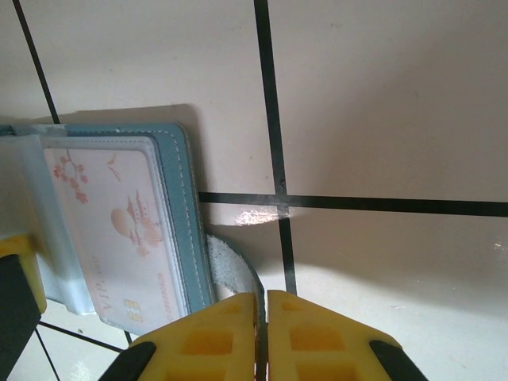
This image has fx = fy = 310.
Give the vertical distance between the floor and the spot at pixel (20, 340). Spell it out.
Thirty-nine millimetres.

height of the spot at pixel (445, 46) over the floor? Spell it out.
Zero millimetres.

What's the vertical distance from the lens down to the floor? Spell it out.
Eighty-eight millimetres.

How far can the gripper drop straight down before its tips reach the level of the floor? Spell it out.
Twenty-one millimetres.

